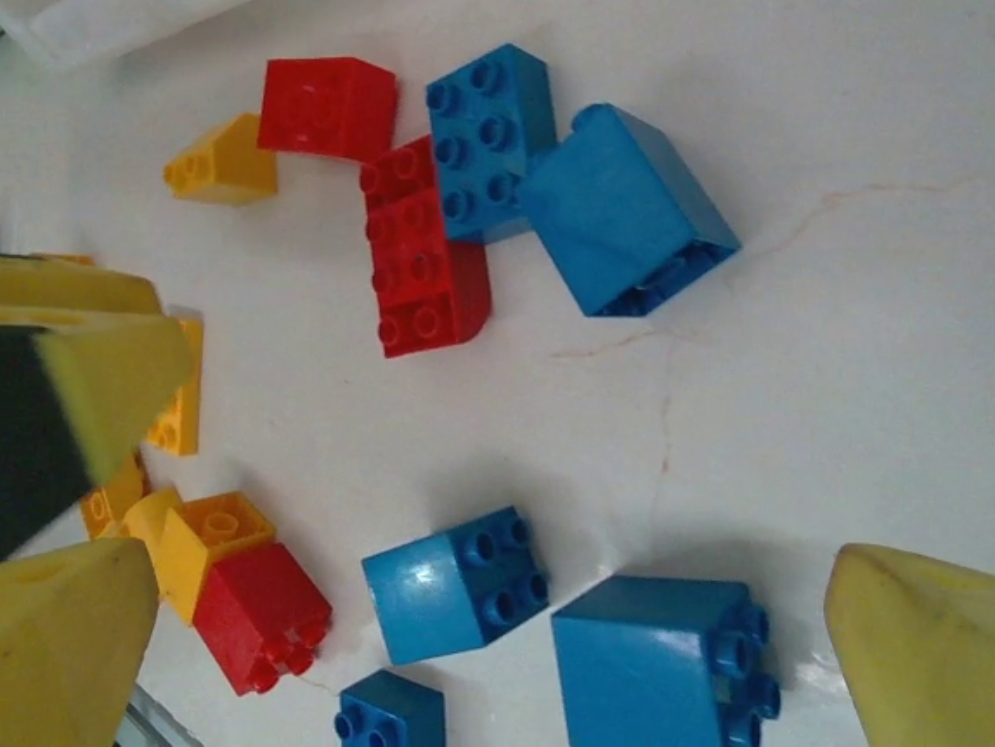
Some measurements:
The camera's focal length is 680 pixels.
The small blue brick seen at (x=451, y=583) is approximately 31 mm in width.
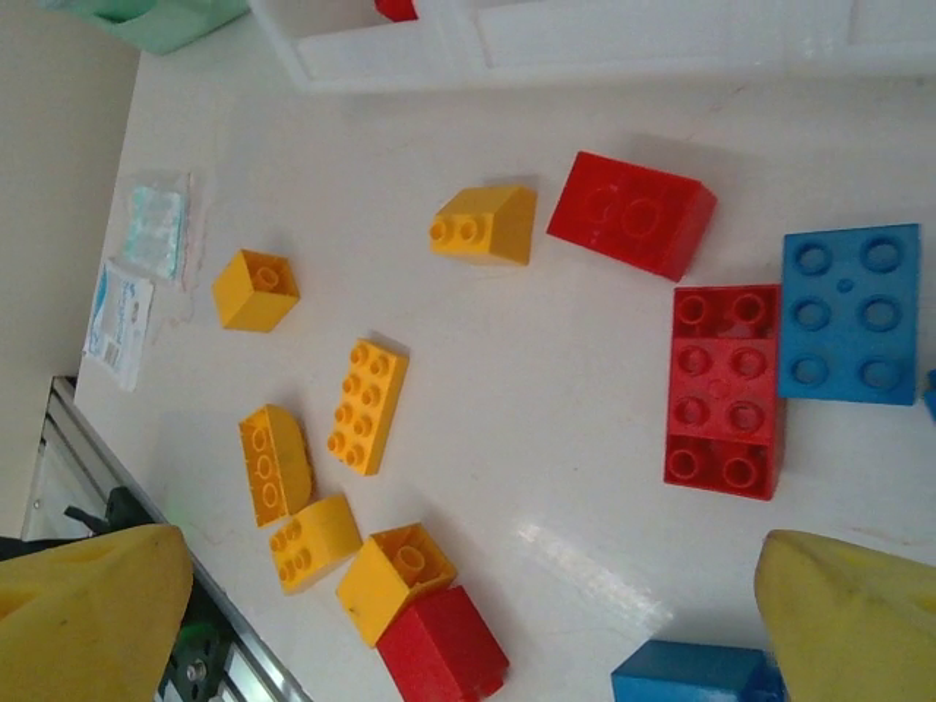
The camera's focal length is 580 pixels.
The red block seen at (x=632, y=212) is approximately 31 mm in width.
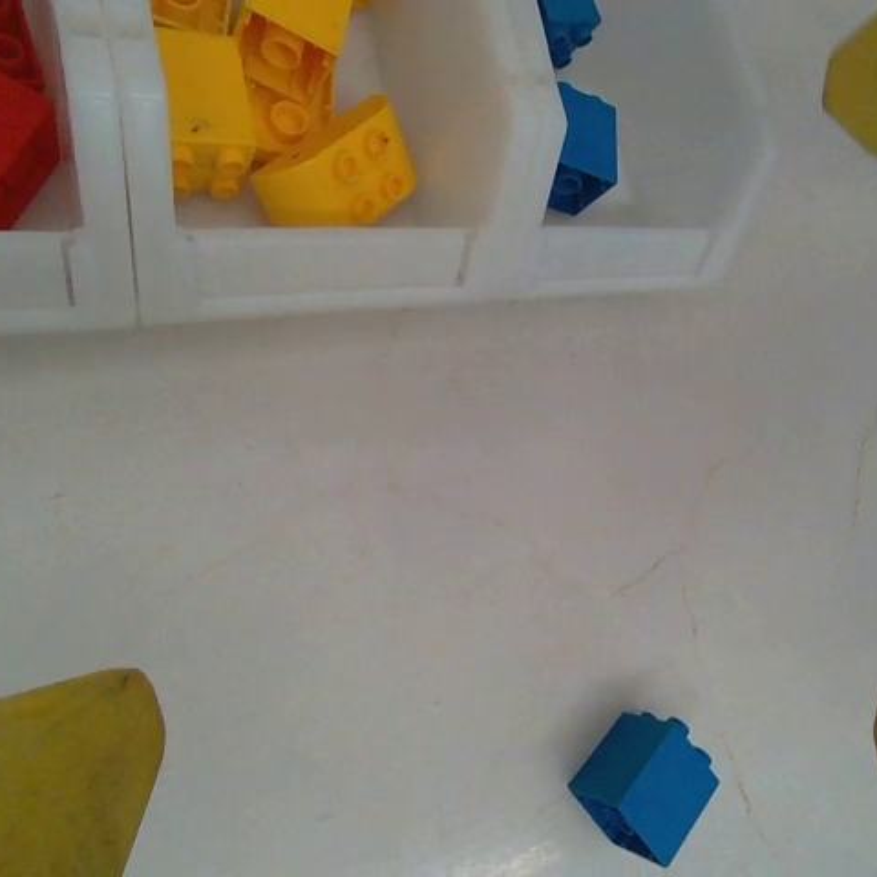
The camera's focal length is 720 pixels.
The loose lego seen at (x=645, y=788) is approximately 43 mm in width.
